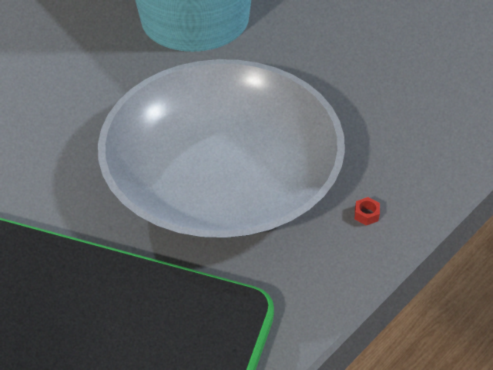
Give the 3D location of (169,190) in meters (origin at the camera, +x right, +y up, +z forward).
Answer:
(-0.031, -0.002, 0.339)

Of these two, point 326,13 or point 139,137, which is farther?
point 326,13

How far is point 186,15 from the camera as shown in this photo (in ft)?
1.260

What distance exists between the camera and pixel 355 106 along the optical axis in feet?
1.239

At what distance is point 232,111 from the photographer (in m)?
0.369

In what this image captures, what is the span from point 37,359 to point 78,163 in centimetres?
9.9

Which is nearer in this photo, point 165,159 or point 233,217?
point 233,217

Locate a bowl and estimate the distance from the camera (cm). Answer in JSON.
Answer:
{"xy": [221, 148], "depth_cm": 35.5}

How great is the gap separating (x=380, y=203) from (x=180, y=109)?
9.8cm

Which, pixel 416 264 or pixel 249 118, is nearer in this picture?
pixel 416 264

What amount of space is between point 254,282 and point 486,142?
126 millimetres

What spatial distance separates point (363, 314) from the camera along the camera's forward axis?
1.001 feet

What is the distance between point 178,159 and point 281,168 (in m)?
0.044

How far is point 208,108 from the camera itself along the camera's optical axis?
36.9 centimetres

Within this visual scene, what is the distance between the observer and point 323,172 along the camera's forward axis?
33.3 centimetres

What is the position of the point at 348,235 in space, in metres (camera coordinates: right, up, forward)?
(0.041, -0.020, 0.329)

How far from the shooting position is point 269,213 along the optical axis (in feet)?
1.075

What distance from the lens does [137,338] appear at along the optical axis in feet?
0.948
